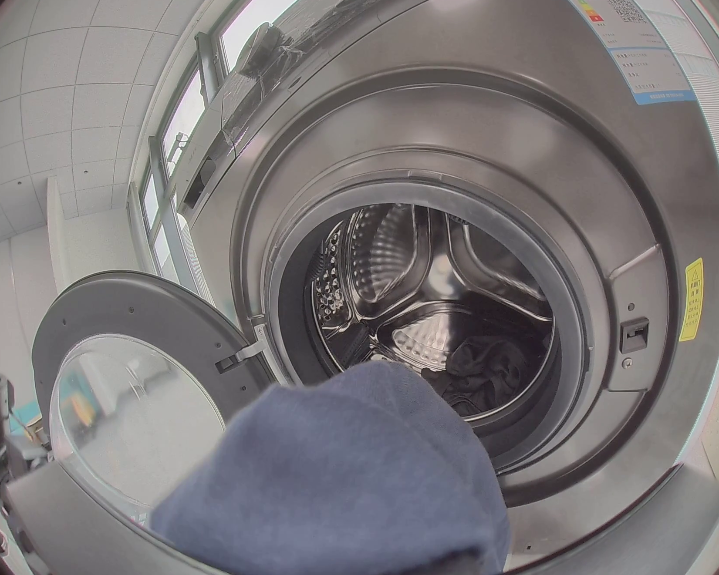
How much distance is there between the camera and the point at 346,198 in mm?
171

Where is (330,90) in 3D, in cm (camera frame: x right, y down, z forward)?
(-2.4, -15.5, 14.2)

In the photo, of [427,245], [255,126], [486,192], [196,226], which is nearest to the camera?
[486,192]

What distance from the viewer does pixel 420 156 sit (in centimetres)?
13.7

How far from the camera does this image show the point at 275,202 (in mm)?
217

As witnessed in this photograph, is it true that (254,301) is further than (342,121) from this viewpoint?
Yes

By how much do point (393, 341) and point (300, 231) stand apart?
16.41 inches

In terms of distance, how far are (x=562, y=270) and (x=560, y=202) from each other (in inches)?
1.65

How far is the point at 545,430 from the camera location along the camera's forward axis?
138 mm

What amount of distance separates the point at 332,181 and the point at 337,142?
3.2 cm

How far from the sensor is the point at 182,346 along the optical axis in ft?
0.810

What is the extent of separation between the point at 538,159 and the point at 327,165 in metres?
0.154

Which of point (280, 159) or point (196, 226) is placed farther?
point (196, 226)

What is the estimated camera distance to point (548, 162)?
0.096 metres

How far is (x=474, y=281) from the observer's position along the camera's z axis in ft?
1.320

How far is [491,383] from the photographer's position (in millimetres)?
273

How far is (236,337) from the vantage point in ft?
0.932

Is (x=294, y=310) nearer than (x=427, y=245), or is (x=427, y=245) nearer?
(x=294, y=310)

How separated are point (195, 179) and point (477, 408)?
1.689ft

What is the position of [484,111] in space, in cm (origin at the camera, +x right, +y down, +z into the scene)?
(7.5, -10.7, 10.3)

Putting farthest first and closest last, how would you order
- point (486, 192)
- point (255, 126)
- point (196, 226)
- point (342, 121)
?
1. point (196, 226)
2. point (255, 126)
3. point (342, 121)
4. point (486, 192)

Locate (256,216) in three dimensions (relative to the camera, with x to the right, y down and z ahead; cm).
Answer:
(-11.7, -8.0, 23.7)

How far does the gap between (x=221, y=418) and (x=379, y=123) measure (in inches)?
14.93
